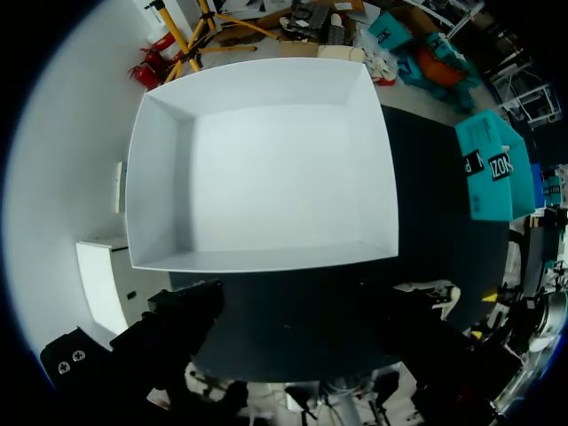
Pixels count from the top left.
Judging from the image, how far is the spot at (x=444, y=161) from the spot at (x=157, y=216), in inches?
26.1
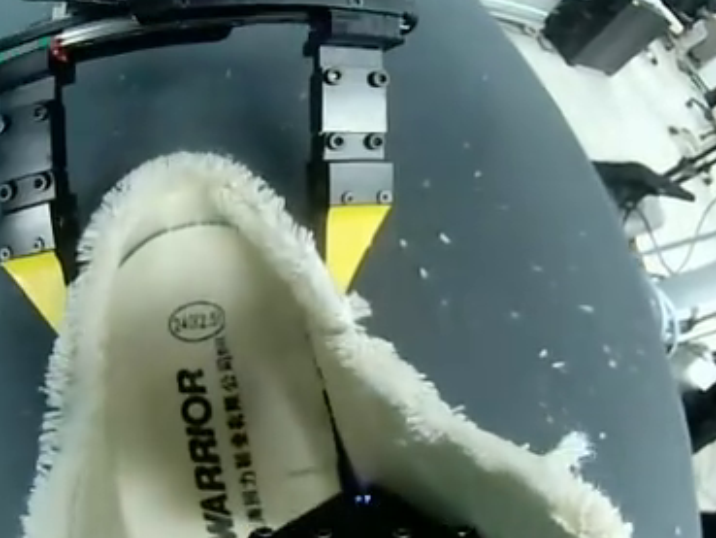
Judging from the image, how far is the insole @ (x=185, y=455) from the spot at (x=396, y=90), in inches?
7.6
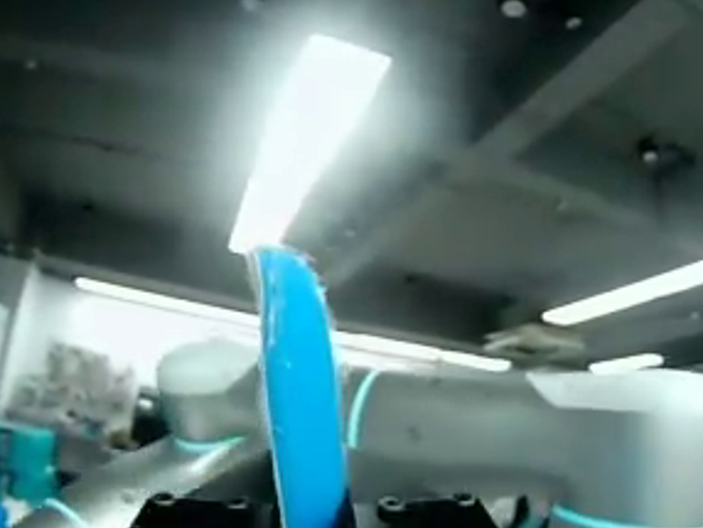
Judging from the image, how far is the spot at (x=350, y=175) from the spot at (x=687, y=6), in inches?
85.1
